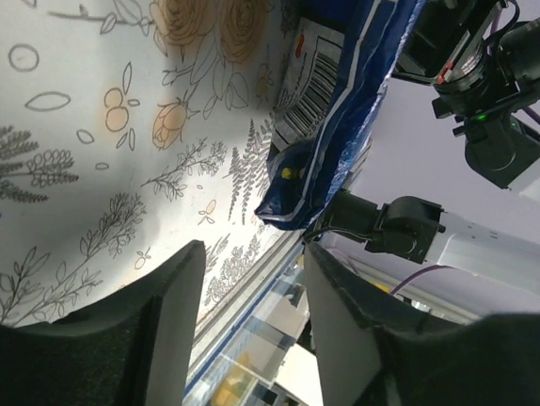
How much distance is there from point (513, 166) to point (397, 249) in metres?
0.164

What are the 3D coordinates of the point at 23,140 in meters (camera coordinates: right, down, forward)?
(-0.057, -0.014, 0.082)

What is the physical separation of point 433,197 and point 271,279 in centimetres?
56.4

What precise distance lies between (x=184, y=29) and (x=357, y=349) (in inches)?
4.22

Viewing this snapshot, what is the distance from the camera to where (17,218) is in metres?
0.088

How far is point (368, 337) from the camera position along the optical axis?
0.212 ft

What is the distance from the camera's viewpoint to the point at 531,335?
0.034 m

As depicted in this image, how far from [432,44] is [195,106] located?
271 mm

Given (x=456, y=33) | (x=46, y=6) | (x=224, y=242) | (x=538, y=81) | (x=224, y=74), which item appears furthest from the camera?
(x=538, y=81)

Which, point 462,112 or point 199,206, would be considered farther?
point 462,112

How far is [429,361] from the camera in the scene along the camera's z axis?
4.8 centimetres

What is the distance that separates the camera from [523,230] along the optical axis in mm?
771

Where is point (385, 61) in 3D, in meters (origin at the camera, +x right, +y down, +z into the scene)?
(0.040, -0.049, 0.127)

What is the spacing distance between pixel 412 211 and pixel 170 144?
1.373 feet

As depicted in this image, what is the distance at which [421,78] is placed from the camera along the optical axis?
13.19 inches

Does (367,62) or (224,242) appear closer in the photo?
(367,62)

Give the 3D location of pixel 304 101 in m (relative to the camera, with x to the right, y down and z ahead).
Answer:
(0.018, -0.053, 0.190)

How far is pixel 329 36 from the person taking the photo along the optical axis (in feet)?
0.572

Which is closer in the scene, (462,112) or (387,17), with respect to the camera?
(387,17)

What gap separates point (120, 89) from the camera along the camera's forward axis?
0.103 m

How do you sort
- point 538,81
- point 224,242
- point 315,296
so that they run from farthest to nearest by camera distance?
1. point 538,81
2. point 224,242
3. point 315,296

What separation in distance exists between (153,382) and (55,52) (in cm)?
7.7

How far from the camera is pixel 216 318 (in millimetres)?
269
